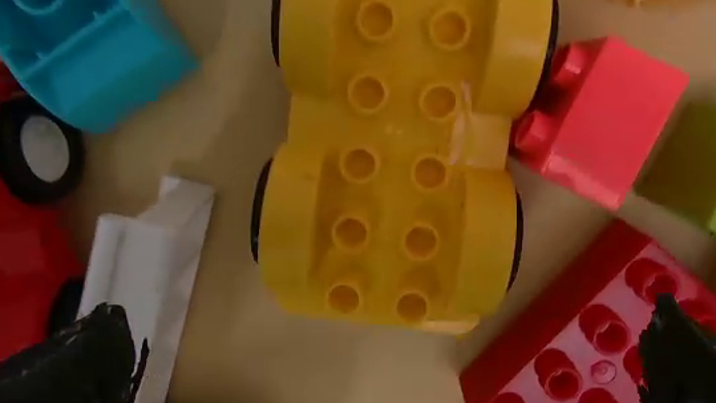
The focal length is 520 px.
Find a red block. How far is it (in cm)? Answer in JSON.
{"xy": [587, 133], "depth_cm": 11.4}
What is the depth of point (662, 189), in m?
0.136
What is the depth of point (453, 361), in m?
0.152
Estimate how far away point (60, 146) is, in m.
0.132
